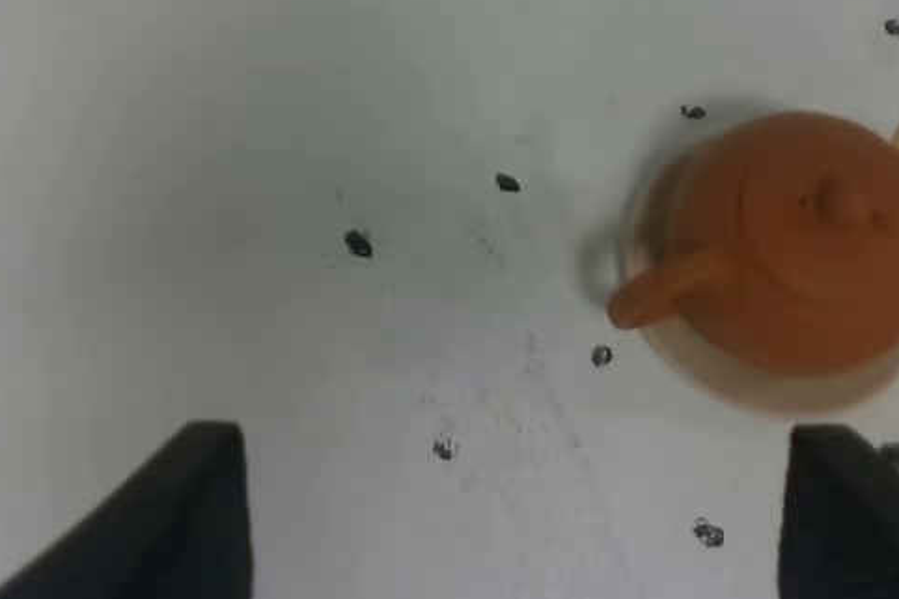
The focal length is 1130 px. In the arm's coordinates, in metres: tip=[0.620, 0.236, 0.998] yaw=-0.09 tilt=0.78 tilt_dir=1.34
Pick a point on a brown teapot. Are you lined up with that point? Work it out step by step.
Brown teapot: pixel (802, 264)
Going straight down, the gripper lands at: (394, 567)
Error right in the image ≈ 0.118 m
Error up in the image ≈ 0.083 m
Image right, in the arm's axes = (cos(yaw), sin(yaw)) = (cos(-0.09), sin(-0.09)) = (0.996, -0.090)
Image up, in the arm's axes = (-sin(yaw), cos(yaw)) = (0.090, 0.996)
Move = error right × image right + error up × image up = 0.118 × (0.996, -0.090) + 0.083 × (0.090, 0.996) = (0.125, 0.072) m
Target = tip + move = (0.620, 0.236) + (0.125, 0.072) = (0.745, 0.308) m
Distance to move = √(0.125² + 0.072²) = 0.144 m
Lined up (within 0.02 m)? 0.144 ≥ 0.02, so no
